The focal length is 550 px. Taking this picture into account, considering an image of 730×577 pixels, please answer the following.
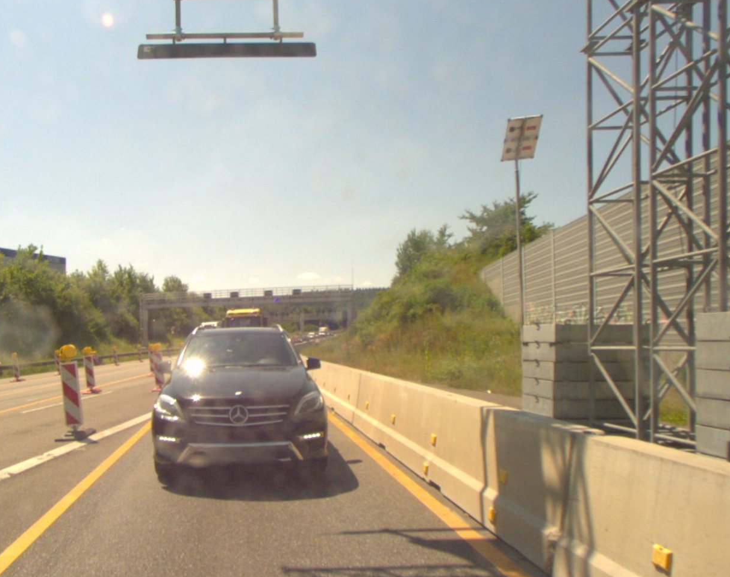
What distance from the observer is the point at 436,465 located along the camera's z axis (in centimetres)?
566

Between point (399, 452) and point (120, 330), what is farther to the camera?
point (120, 330)

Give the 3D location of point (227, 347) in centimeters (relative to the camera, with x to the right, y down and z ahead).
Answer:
(-186, 77, 707)

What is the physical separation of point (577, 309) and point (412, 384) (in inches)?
367

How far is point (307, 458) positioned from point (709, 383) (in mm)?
3558

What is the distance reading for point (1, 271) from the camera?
42.5 metres

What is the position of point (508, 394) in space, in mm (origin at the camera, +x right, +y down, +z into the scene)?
(3329, 2694, 14721)

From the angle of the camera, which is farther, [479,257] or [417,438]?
[479,257]

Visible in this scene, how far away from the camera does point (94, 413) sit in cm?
1182

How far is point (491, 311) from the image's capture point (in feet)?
114

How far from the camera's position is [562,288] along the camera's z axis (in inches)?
1045

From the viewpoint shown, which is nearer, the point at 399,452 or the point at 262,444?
the point at 262,444

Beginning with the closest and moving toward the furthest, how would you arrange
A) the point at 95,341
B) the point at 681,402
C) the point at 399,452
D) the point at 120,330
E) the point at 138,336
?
the point at 681,402 < the point at 399,452 < the point at 95,341 < the point at 120,330 < the point at 138,336

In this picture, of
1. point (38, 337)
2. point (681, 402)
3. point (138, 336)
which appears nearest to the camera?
point (681, 402)

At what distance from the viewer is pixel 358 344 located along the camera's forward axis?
39393 millimetres

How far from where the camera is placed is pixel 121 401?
14.3 meters

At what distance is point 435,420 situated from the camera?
5820 millimetres

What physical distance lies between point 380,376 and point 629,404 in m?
15.9

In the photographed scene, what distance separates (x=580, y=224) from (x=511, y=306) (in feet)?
32.7

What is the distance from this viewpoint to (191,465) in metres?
5.20

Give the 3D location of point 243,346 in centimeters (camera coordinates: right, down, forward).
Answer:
(-176, 80, 754)

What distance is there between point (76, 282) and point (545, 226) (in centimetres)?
5466

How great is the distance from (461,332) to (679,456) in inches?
929
